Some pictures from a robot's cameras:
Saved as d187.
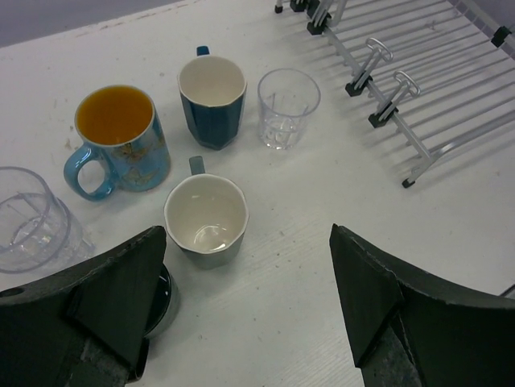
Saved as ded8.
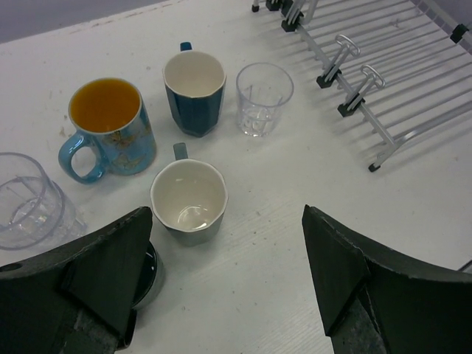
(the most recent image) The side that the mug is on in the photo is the left.
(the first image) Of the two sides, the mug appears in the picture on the left.
